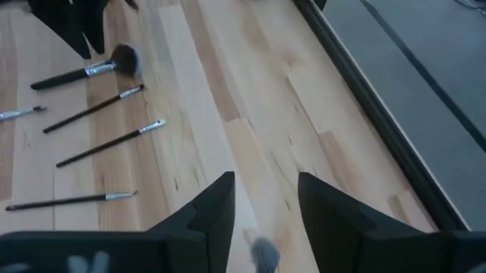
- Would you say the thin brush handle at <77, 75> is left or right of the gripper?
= left
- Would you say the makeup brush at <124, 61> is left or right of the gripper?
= left
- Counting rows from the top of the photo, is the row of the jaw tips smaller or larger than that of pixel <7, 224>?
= smaller
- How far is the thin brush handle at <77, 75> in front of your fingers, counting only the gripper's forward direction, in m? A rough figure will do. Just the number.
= 0.27
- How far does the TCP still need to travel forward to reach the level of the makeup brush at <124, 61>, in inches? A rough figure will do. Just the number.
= 12
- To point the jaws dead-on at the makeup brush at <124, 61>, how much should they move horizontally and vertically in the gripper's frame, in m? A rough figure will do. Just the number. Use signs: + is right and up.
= -0.19, 0.03
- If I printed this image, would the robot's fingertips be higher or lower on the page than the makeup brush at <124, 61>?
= lower
